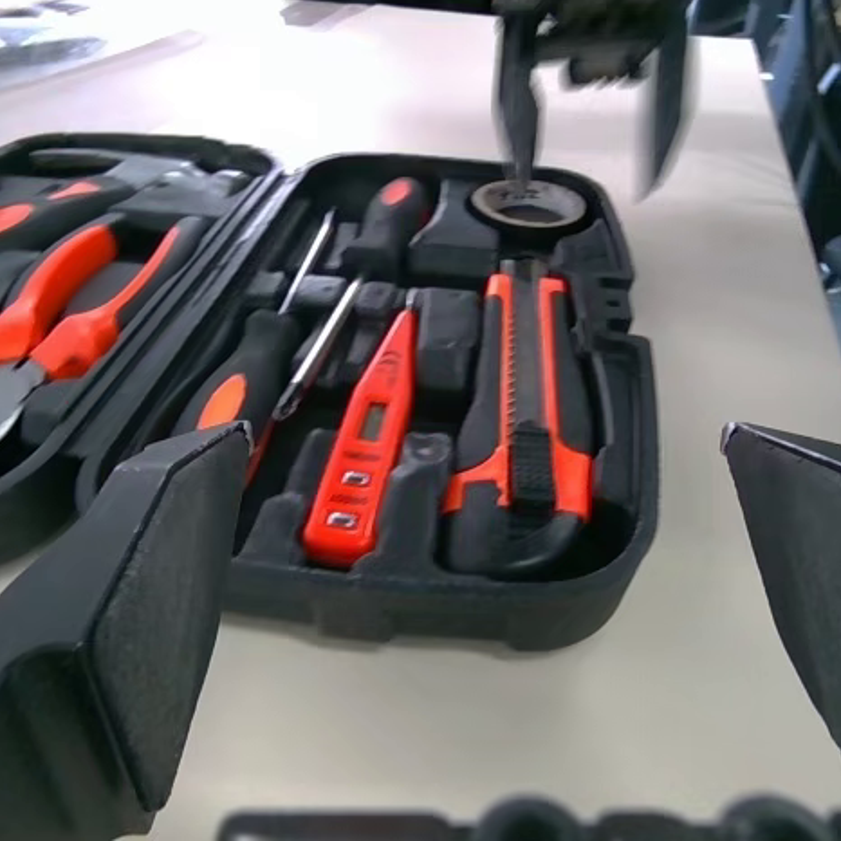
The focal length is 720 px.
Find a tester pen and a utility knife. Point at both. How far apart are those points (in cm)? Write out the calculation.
Tester pen: at (361, 448), depth ≈ 18.8 cm
Utility knife: at (529, 399), depth ≈ 20.8 cm
Offset in the image plane ≈ 4.9 cm
Depth offset = 20.8 - 18.8 = 2.0 cm
Straight-line distance = √(offset in the image plane² + depth offset²) = √(4.9² + 2.0²) = 5.3 cm
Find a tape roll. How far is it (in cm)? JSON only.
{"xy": [526, 203], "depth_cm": 31.5}
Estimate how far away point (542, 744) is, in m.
0.150
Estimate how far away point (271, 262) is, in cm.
26.7
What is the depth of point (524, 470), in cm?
18.5
